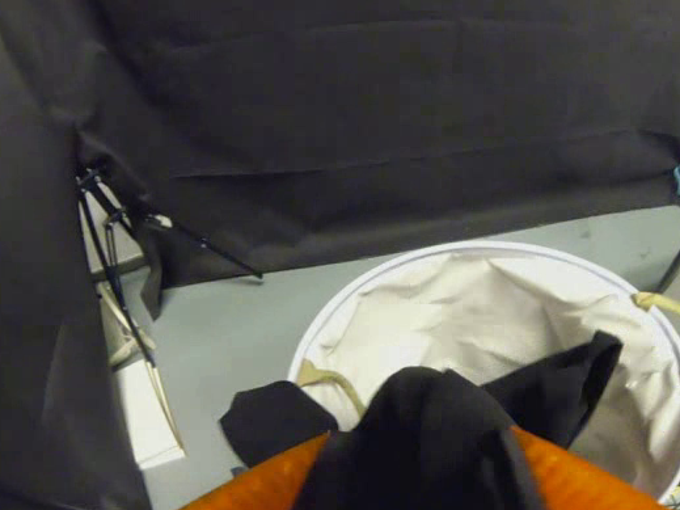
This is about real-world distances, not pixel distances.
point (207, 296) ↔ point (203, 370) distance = 23.7 centimetres
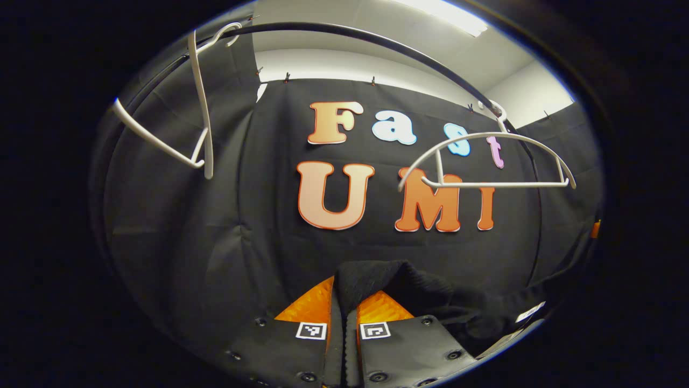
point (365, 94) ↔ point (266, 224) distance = 93.1 centimetres
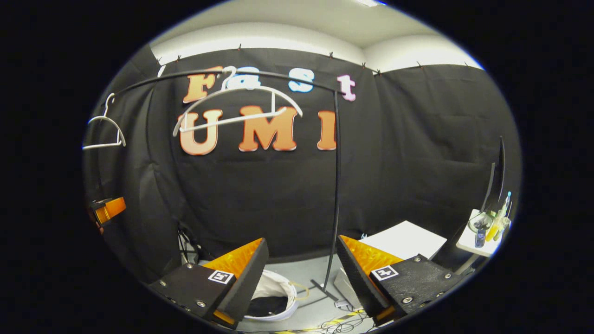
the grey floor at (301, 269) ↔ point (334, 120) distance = 145.5 centimetres
